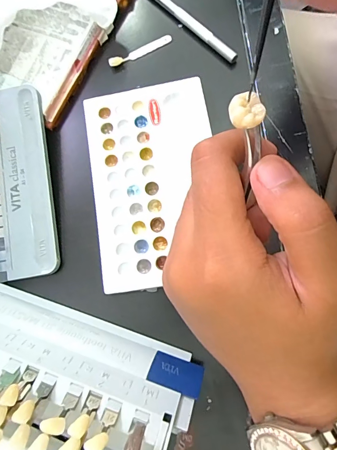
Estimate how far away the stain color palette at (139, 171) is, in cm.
23.5
